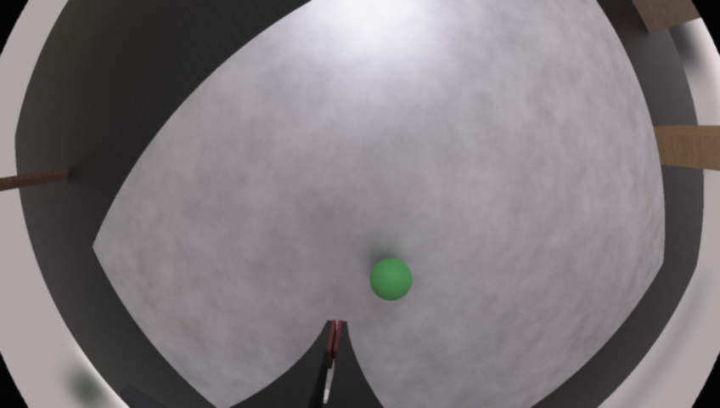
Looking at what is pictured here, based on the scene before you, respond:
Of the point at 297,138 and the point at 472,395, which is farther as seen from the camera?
the point at 472,395

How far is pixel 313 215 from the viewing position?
25.0 cm

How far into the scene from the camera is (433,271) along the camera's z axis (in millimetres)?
259

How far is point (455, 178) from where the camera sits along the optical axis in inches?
9.56

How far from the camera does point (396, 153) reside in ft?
0.786

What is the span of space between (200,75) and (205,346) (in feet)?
3.431

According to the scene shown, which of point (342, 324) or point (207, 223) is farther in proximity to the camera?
point (207, 223)

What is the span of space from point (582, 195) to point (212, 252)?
0.507m

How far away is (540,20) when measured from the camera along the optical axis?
20.4 centimetres

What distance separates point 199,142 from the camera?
238mm

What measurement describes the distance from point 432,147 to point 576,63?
289mm

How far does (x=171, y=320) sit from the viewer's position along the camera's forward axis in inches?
11.07

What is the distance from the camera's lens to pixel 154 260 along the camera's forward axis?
264mm

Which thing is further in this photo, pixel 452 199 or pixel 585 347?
pixel 585 347

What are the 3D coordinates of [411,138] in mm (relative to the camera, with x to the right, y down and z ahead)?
(52, -67, 237)

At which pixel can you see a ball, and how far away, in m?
(390, 280), 0.217 m

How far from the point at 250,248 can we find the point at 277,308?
0.083 metres

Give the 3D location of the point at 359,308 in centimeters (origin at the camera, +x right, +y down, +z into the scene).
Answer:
(-0.1, 12.3, 26.7)
